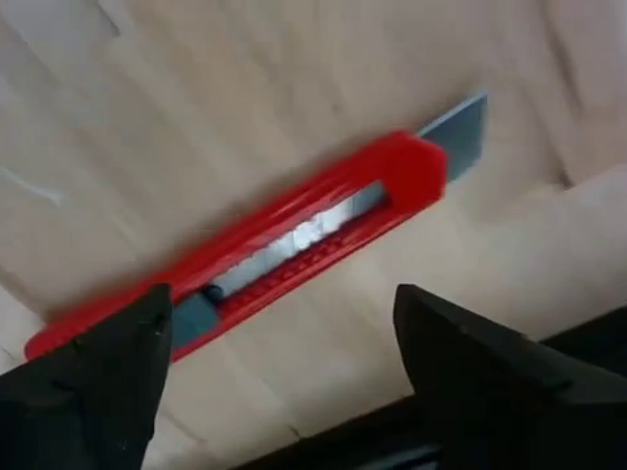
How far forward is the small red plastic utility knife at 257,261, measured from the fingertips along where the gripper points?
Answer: 3.1 centimetres
